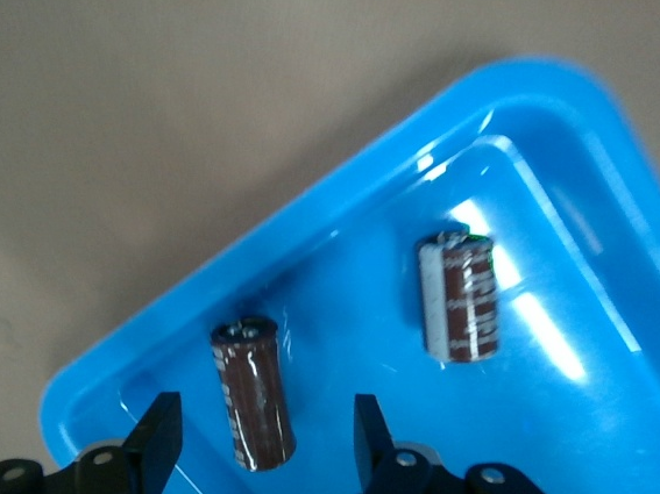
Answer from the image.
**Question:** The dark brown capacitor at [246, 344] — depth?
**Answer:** About 172 mm

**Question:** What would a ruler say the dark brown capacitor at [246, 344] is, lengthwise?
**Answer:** About 63 mm

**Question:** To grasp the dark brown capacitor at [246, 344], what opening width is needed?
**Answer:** About 23 mm

